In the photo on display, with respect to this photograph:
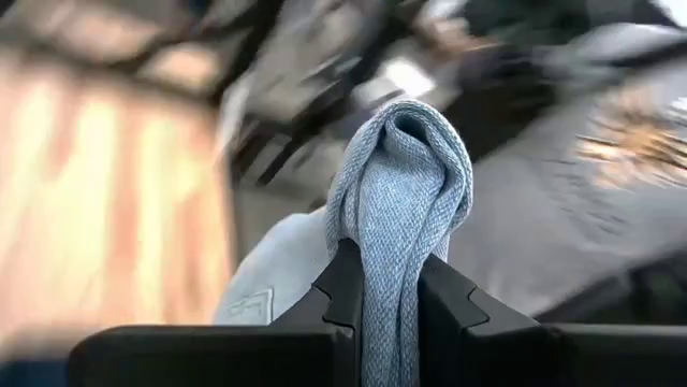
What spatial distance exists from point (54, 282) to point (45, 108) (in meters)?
0.292

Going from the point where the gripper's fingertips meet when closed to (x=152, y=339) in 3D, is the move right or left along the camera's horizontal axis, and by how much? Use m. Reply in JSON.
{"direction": "left", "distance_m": 0.030}

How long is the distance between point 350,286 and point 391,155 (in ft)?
0.151

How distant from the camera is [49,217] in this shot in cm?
46.0

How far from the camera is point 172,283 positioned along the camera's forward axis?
518 mm

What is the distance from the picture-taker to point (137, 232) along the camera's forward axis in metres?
0.531

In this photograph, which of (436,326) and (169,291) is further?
(169,291)

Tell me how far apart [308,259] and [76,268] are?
47.6 cm

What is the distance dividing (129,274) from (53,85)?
0.356m

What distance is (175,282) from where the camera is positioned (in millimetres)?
523

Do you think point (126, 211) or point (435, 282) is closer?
point (435, 282)

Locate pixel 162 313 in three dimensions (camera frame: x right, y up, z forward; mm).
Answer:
(-259, -164, 484)

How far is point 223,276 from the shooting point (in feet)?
1.908

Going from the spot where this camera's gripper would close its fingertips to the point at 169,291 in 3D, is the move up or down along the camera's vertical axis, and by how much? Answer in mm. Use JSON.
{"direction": "down", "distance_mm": 121}

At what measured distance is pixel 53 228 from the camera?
1.498ft

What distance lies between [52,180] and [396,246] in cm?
59.1

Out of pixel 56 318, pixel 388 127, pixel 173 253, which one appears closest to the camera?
pixel 388 127

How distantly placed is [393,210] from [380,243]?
1.1 centimetres

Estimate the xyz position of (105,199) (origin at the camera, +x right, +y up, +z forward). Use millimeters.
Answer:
(-370, -5, 527)

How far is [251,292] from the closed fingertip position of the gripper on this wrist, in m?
0.052

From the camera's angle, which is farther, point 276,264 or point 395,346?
point 276,264

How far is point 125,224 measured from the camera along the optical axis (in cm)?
52.7

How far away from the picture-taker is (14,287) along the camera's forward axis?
1.299 feet

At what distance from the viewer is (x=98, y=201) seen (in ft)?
1.696

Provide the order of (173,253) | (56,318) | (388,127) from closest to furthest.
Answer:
(388,127), (56,318), (173,253)

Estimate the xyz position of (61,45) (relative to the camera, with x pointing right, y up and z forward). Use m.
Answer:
(-0.525, 0.277, 0.631)

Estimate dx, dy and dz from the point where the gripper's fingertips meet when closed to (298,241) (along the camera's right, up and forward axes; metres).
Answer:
(-0.028, 0.002, 0.023)
